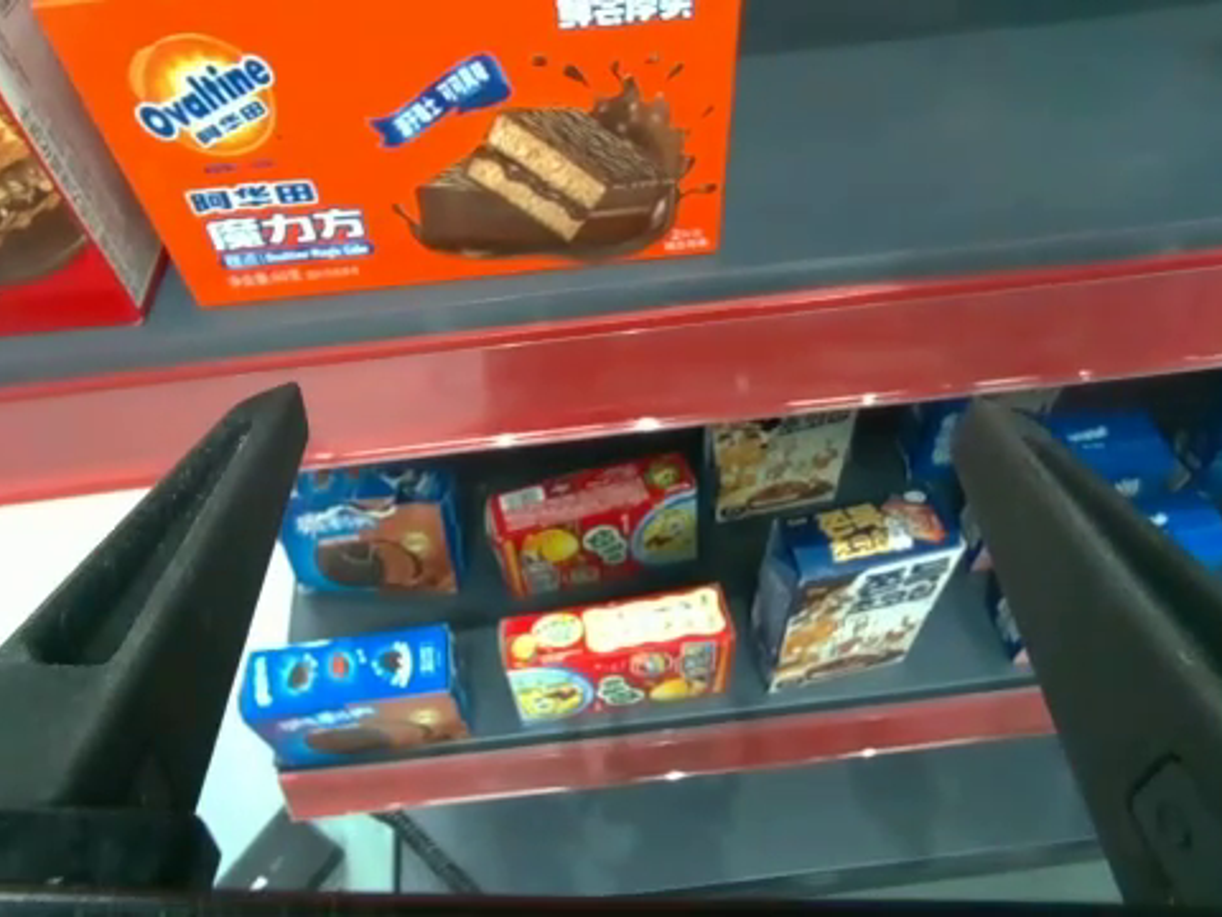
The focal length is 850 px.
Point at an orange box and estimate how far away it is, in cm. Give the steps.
Position in the image: (423, 141)
Opposite edges: (115, 152), (726, 152)
Size in the image = 726 − 115 = 611 px
Actual size ≈ 17.2 cm
Depth = focal length × actual size ÷ size in the image = 850 × 17.2 ÷ 611 = 23.9 cm
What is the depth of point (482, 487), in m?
0.644
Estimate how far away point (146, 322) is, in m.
0.280
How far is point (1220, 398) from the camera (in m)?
0.621
